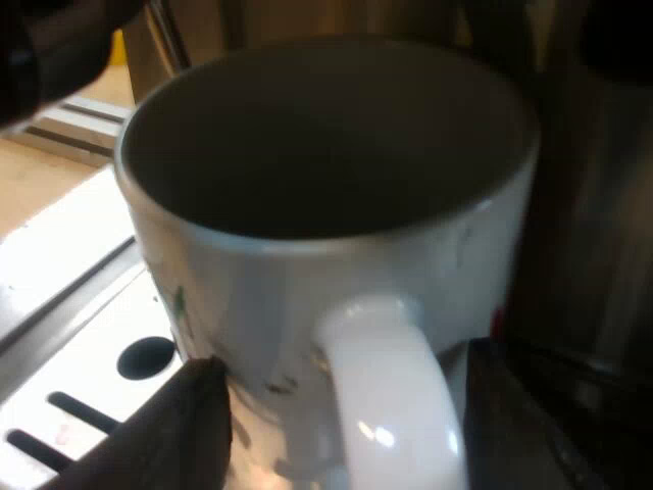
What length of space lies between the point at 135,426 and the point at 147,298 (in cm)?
14.5

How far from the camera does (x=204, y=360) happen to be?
0.112 m

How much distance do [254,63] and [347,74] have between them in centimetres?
2.4

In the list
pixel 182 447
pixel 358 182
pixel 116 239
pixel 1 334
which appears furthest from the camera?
pixel 116 239

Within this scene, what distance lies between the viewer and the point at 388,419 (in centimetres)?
8.9

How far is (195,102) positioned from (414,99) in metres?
0.055

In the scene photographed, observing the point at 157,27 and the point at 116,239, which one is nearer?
the point at 157,27

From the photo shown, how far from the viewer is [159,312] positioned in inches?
8.92

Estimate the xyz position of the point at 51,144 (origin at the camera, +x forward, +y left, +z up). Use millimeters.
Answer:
(422, 191, 75)

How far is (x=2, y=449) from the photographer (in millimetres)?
186

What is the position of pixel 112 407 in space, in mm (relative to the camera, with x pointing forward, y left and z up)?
(196, 70, -47)

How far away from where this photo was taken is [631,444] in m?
0.175

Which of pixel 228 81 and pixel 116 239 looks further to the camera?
pixel 116 239

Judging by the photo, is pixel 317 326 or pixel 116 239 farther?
pixel 116 239

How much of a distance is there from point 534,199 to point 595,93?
0.034 m

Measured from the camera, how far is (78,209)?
0.289m

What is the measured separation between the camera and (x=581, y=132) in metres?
0.146

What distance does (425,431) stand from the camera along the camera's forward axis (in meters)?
0.089

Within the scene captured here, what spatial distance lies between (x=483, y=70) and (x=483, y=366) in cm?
7.0

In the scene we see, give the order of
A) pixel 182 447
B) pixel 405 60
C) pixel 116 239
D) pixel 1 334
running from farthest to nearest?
pixel 116 239 > pixel 1 334 > pixel 405 60 > pixel 182 447

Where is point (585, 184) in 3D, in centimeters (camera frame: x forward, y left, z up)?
(15.4, -6.1, 1.8)

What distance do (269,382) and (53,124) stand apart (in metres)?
0.360

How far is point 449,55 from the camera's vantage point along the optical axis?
0.146 metres
